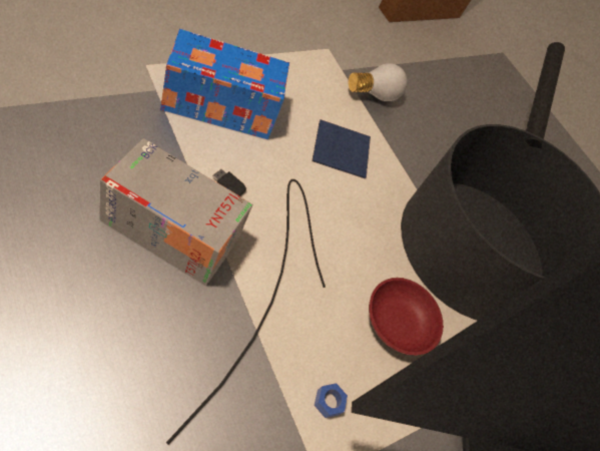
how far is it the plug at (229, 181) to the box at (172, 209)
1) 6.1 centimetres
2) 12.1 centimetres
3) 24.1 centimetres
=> 2
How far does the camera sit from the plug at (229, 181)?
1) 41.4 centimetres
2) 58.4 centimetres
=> 2
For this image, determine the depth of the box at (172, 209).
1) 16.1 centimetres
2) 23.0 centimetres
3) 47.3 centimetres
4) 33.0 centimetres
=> 3
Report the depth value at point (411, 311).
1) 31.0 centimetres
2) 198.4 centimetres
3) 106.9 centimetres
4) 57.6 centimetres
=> 4
